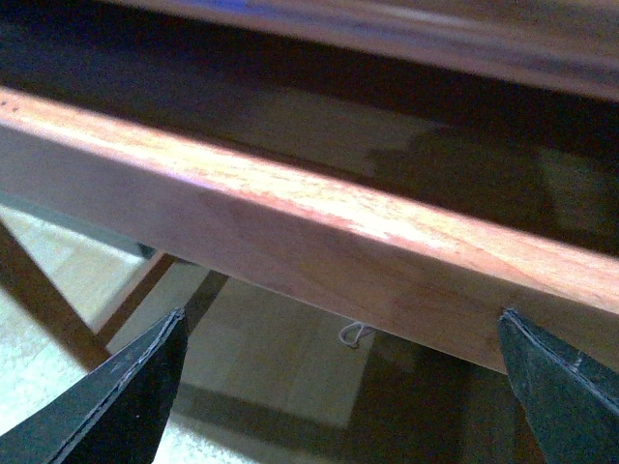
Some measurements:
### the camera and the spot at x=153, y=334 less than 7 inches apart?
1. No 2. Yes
2

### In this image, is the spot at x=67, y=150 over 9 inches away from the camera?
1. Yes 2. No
2

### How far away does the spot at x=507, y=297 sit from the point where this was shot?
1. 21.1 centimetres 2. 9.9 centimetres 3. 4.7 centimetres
2

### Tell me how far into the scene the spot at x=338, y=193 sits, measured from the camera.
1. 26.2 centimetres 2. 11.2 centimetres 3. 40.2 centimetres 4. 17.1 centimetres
2

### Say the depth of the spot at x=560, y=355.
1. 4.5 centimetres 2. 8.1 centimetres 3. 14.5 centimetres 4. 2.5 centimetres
2

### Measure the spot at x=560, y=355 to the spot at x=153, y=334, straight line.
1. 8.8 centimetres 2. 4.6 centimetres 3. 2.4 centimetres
1

